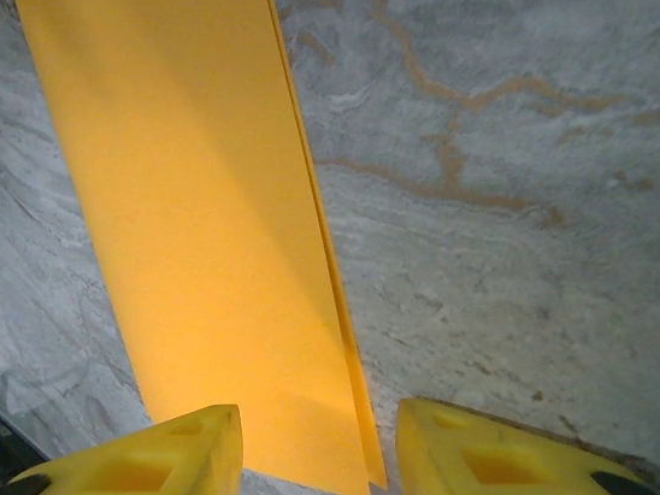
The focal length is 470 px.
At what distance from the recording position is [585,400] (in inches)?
2.91

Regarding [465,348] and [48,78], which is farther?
[48,78]

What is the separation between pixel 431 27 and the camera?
6.9 cm

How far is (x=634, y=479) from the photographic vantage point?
68 mm

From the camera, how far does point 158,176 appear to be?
12.3 centimetres

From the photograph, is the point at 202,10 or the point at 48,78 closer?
the point at 202,10

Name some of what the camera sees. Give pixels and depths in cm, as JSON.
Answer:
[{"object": "doubled paper", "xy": [193, 199], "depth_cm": 11.7}]

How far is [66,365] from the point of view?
0.232 m

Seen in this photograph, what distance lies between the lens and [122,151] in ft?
0.425

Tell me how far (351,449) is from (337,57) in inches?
3.45

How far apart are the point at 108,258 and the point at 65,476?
0.348 feet

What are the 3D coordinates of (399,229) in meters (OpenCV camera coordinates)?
(0.012, -0.003, 0.084)

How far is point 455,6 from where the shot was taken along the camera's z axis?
0.066 meters

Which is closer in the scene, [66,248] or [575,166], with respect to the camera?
[575,166]

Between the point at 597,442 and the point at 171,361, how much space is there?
124 millimetres

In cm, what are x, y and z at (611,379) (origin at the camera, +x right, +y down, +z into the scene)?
(4.2, 2.0, 7.1)

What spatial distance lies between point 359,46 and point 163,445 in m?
0.071

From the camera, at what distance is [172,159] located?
0.382 feet
